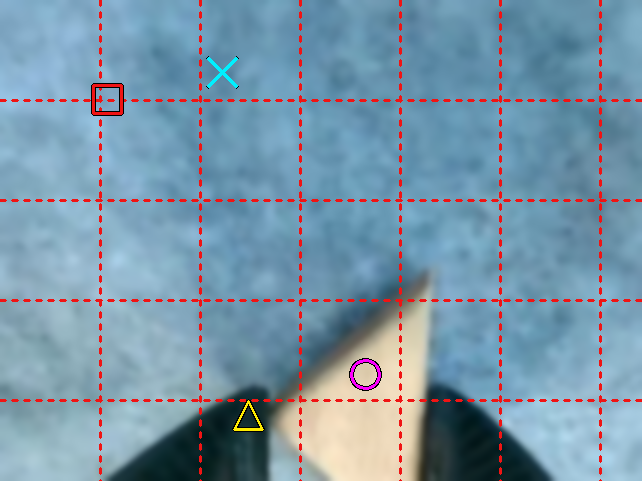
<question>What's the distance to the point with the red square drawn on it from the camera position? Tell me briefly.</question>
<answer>0.103 metres, roughly.</answer>
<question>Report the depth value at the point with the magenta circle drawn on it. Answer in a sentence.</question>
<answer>Its depth is about 0.110 metres.</answer>
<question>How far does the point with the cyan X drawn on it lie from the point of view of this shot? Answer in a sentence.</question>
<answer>I'd say 0.101 metres.</answer>
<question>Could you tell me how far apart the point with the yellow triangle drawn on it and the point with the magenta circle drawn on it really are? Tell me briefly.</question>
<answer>About 0.019 metres apart.</answer>
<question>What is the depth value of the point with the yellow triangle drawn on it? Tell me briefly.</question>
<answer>Roughly 0.112 metres from the viewpoint.</answer>
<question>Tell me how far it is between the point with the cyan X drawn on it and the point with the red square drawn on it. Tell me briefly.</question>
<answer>Roughly 0.017 metres in a straight line.</answer>
